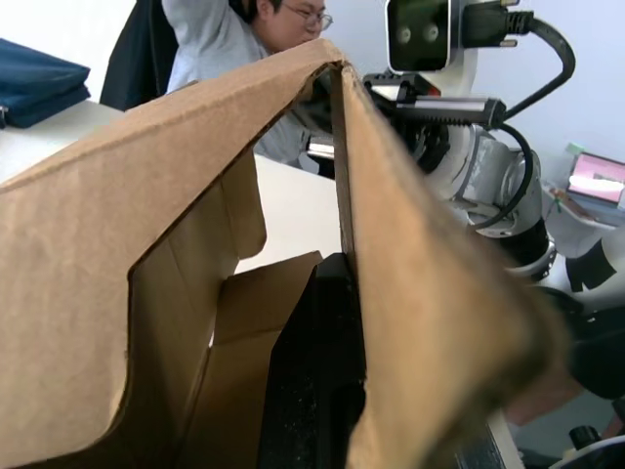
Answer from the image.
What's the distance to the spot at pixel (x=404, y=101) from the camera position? Roughly 7.8 inches.
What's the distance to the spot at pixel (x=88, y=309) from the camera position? Roughly 2.3 inches.
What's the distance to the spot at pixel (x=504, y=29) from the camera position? Roughly 7.3 inches.
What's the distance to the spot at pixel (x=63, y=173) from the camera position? Roughly 2.3 inches.
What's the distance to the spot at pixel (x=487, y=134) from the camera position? Roughly 10.5 inches.
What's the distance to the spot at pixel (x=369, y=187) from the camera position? Roughly 2.5 inches.
